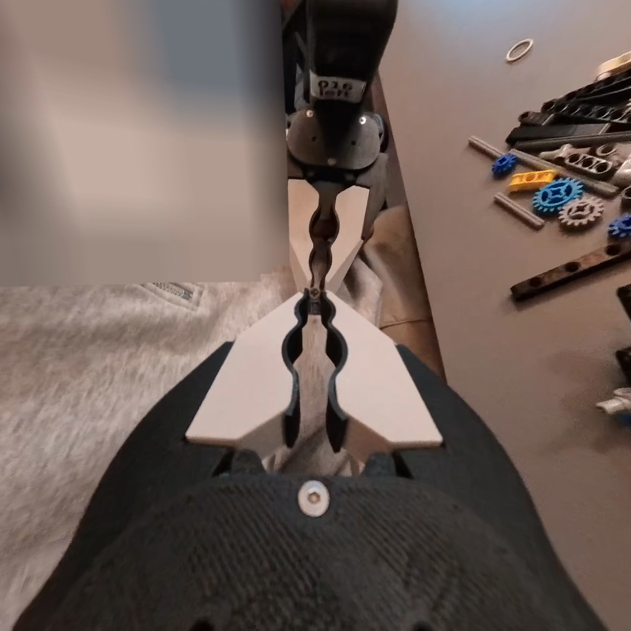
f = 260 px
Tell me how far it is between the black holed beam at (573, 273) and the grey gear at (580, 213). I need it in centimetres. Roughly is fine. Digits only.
4
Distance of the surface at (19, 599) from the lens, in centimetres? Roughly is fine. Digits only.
10
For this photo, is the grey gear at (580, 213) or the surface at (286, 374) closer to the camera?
surface at (286, 374)
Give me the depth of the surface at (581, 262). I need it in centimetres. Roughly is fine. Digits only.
14
